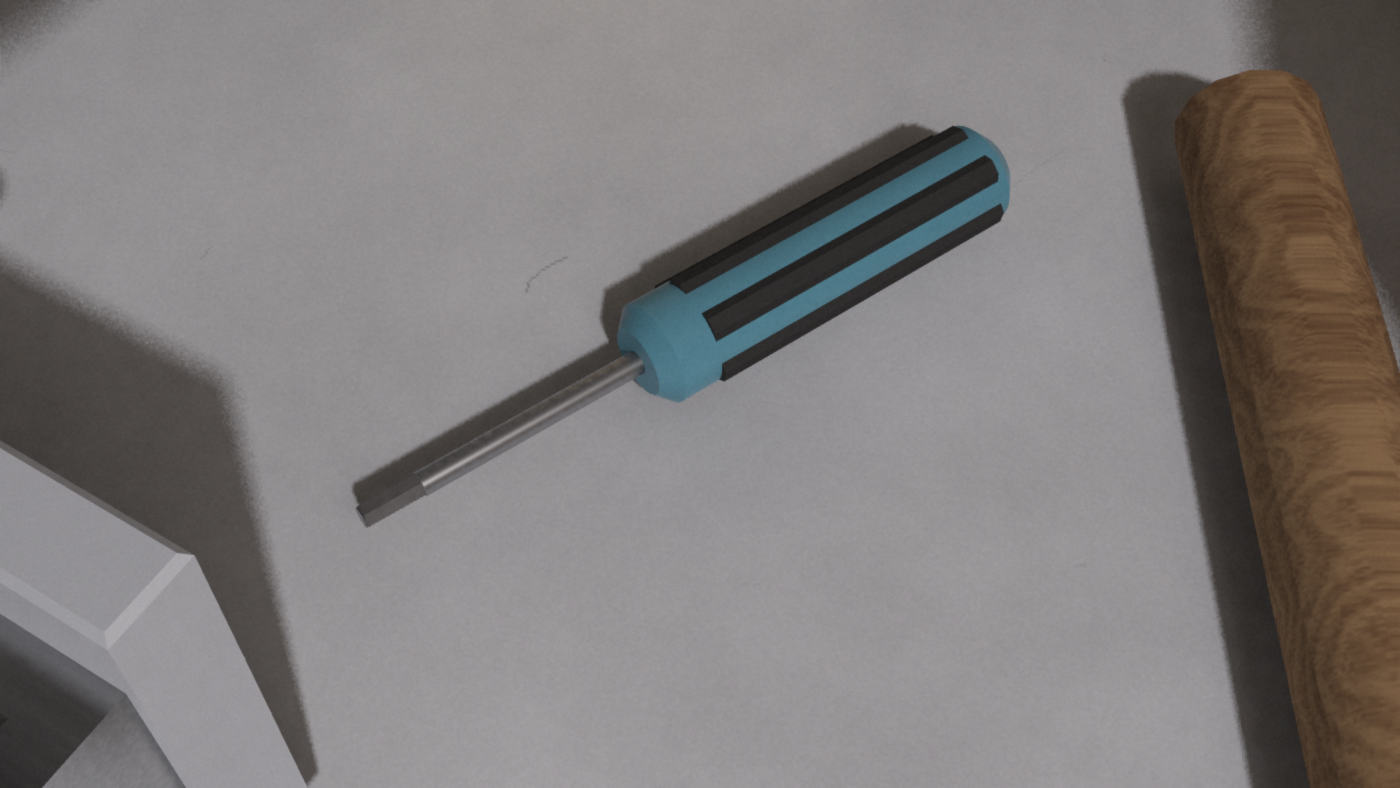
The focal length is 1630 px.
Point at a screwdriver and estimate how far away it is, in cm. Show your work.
Pixel: (767, 289)
Edge pixels: (358, 514), (1005, 161)
Apparent size = √((1005 - 358)² + (514 - 161)²) = 737 px
Physical size ≈ 12.1 cm
Depth = focal length · physical size / apparent size = 1630 · 12.1 / 737 = 26.8 cm
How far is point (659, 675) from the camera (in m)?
0.24
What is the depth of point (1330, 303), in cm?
24.5
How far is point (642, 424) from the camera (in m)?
0.26
